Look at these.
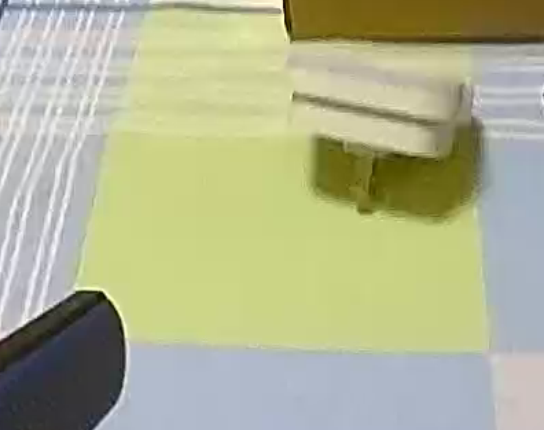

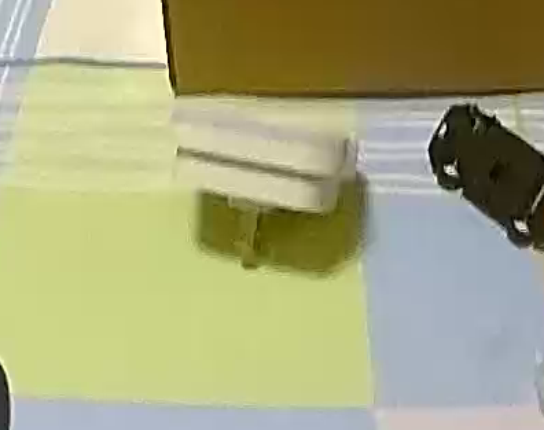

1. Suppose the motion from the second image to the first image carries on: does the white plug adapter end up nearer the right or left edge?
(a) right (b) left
a
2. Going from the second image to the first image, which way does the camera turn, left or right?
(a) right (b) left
b
